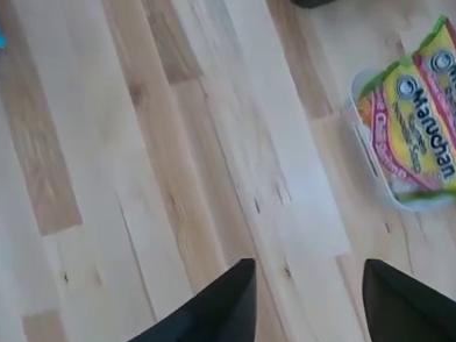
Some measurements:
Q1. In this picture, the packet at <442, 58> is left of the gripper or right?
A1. right

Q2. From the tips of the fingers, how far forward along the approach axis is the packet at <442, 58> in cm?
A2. 26.1 centimeters

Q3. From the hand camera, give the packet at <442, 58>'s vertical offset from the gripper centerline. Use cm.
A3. up 6.7 centimeters

